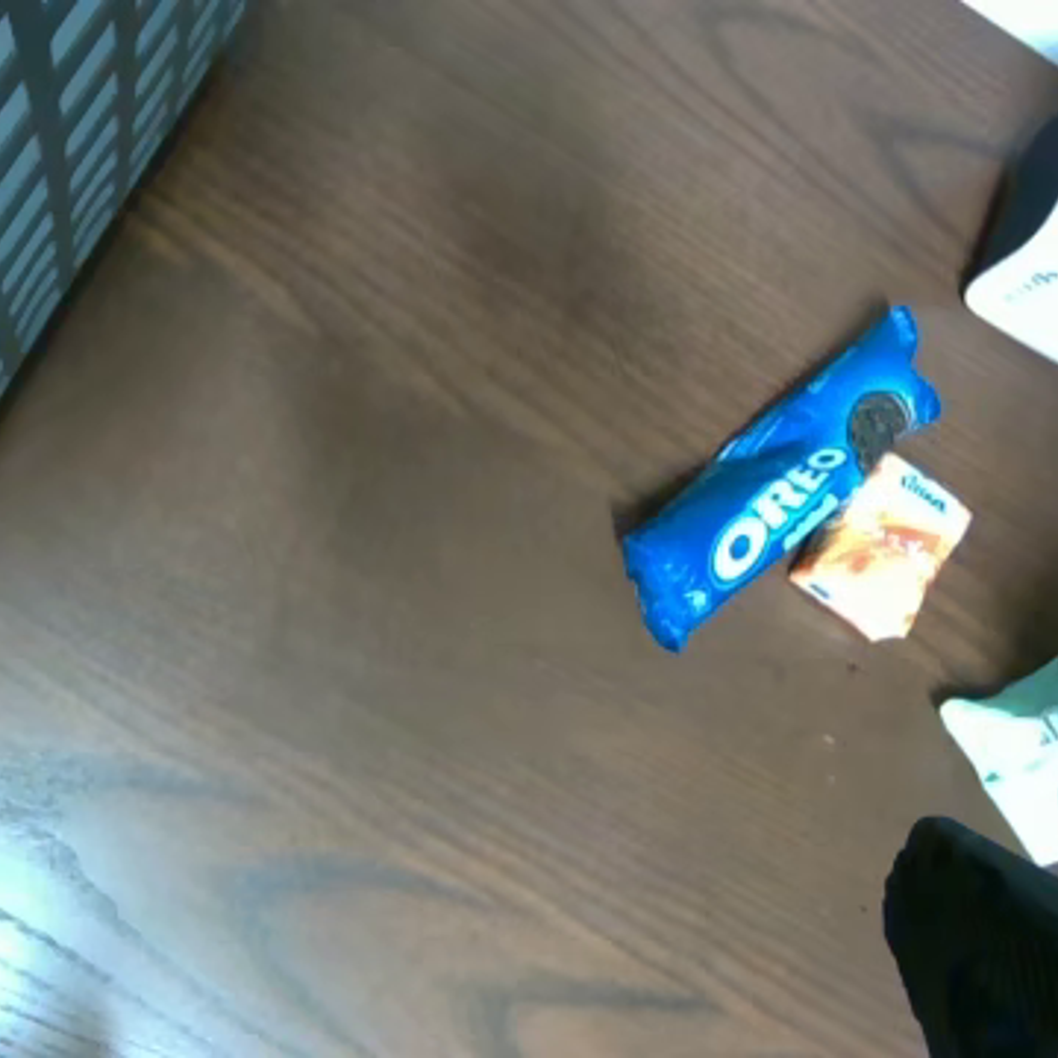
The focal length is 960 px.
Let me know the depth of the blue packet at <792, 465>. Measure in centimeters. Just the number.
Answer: 41.4
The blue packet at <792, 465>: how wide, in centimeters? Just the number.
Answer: 5.4
